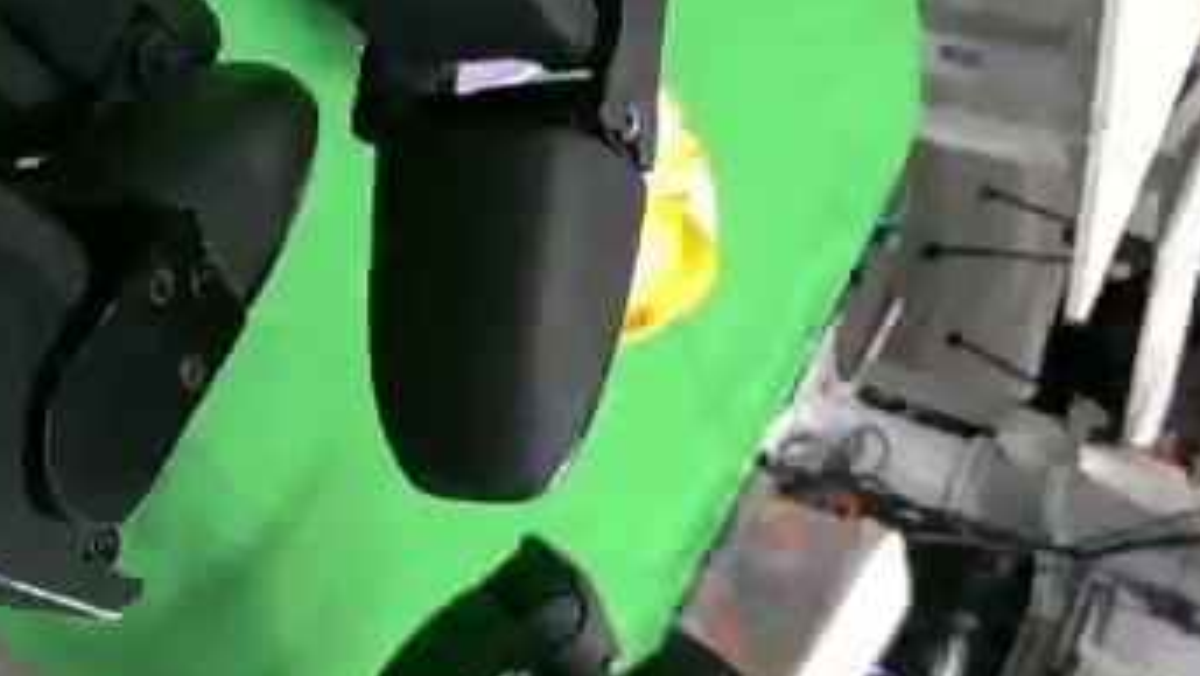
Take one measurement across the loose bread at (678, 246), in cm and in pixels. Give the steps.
Actual size ≈ 8.3 cm
Edges: (665, 327), (698, 133)
Size in pixels = √((698 − 665)² + (327 − 133)²) = 197 px
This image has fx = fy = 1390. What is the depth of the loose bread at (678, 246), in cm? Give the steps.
Distance from the camera = focal length × actual size / size in pixels = 1390 × 8.3 / 197 = 58.6 cm
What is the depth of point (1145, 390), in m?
2.000
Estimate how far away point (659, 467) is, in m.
0.693
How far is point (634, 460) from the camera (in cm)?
66.6
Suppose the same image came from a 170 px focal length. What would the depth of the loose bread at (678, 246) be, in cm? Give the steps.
Distance from the camera = focal length × actual size / size in pixels = 170 × 8.3 / 197 = 7.2 cm
